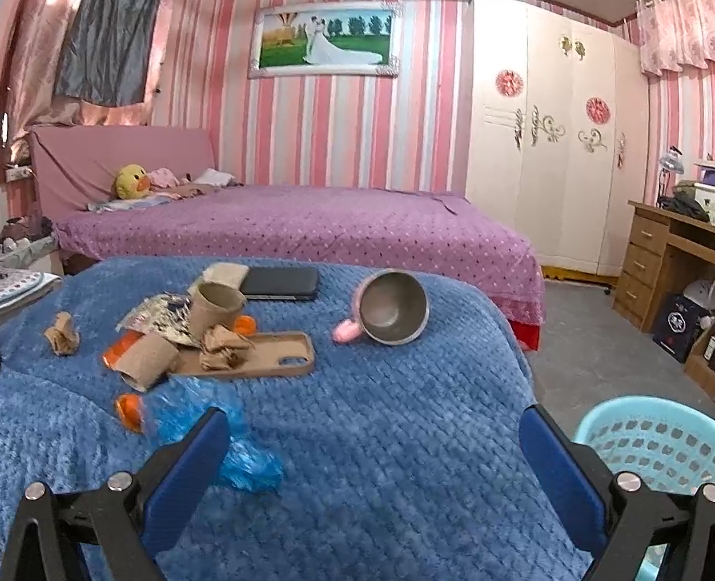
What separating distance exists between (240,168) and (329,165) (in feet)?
2.773

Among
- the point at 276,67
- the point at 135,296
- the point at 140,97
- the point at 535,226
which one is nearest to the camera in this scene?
the point at 135,296

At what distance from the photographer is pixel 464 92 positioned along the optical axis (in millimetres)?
2552

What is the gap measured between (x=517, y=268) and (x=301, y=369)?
0.938 m

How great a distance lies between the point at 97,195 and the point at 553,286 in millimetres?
3022

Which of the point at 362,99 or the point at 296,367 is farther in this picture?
the point at 362,99

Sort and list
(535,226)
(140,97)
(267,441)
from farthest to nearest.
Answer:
(535,226)
(140,97)
(267,441)

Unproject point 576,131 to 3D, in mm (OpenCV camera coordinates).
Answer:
(1592, -1194, 2036)

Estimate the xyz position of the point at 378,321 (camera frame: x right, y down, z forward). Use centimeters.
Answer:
(2.5, 3.7, 41.8)

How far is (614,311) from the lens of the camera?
1.854 metres

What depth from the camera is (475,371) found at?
0.323 m

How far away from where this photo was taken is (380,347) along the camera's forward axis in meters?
0.368

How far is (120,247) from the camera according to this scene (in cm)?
118.3

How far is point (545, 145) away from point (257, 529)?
267.6 centimetres

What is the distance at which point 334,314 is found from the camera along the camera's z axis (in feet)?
1.476

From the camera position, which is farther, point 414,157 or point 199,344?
point 414,157

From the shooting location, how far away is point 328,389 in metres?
0.302

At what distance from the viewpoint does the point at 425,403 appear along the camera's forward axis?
284mm

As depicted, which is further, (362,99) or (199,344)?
(362,99)

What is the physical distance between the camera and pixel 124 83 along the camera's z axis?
1.538m

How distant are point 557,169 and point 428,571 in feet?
8.743

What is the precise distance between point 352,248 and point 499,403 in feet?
2.825

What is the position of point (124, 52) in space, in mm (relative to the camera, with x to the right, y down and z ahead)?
(-1435, -1465, 1418)
